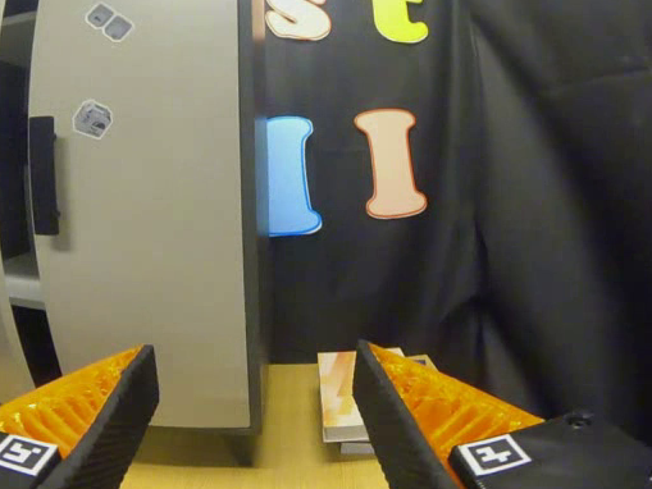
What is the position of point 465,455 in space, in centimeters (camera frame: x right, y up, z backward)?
(3.4, -5.6, -7.9)

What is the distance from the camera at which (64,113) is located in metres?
0.347

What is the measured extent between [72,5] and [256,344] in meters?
0.504

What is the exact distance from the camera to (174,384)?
45.7 cm

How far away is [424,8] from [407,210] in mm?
679

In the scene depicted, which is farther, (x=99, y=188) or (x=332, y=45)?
(x=332, y=45)

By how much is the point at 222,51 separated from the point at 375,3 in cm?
82.1

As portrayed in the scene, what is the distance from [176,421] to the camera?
47.2 centimetres

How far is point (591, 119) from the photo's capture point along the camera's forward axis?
667 millimetres

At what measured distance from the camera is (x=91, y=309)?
41.2cm

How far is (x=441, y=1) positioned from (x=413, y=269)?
0.895 m

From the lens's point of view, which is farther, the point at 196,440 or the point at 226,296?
the point at 196,440

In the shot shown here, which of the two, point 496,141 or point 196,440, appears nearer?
point 196,440

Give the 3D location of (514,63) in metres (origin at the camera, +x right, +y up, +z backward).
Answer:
(0.496, 0.480, -0.852)

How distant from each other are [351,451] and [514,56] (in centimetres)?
102.9

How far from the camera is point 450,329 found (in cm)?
110.8

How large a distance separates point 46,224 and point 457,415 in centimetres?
43.4

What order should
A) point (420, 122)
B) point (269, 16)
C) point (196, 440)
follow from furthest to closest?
point (420, 122) > point (269, 16) > point (196, 440)

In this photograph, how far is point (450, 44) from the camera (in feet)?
3.327

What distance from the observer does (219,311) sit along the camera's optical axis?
44.7 centimetres

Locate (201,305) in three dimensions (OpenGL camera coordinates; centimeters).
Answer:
(-13.6, -8.1, -44.1)

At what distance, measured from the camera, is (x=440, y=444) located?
0.092m

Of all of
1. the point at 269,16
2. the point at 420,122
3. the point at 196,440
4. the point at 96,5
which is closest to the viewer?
the point at 96,5
